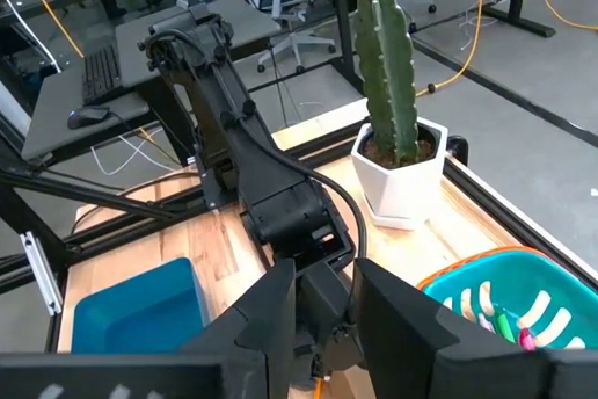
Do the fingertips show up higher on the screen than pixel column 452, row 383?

yes

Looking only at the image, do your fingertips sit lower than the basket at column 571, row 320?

no

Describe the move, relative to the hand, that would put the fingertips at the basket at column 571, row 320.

0.300m to the right; 0.205m down; 0.247m forward

